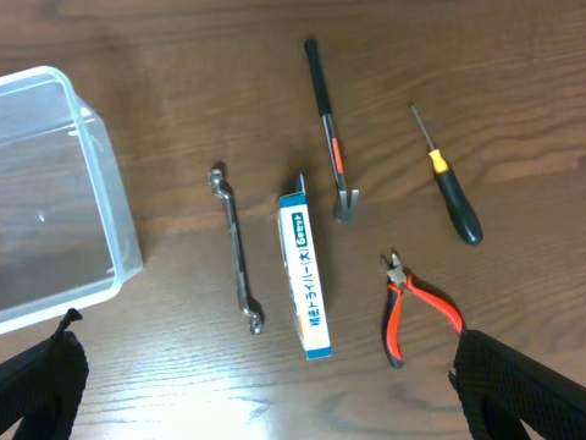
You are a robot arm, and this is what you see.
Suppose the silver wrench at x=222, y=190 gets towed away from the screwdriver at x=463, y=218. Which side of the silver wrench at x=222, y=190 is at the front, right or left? left
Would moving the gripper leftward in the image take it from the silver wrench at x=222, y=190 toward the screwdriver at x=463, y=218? no
